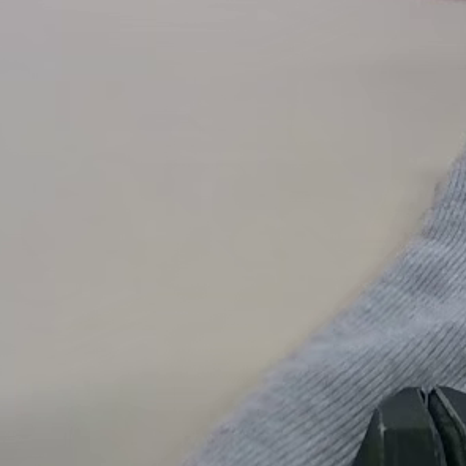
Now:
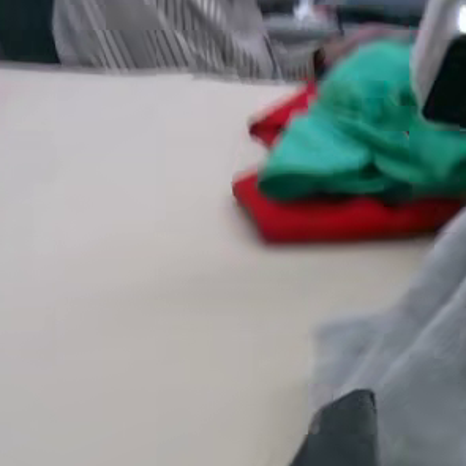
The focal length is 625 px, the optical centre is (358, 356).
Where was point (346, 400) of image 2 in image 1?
on the gripper
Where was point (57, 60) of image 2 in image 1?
out of view
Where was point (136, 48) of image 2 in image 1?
out of view
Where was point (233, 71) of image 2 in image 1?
out of view
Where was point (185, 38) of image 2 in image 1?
out of view
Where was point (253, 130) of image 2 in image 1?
out of view
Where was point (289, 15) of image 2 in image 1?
out of view
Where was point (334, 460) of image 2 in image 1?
on the gripper
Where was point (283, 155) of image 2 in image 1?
out of view
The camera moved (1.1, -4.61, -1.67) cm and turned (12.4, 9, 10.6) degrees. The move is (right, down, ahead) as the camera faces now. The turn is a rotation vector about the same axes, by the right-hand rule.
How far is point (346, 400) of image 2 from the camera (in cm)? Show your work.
In image 1: it moves with the camera, so can't triangulate
Estimated depth ≈ 9.0 cm
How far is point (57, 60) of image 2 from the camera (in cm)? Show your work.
In image 1: out of view, so can't triangulate
Estimated depth ≈ 84.8 cm
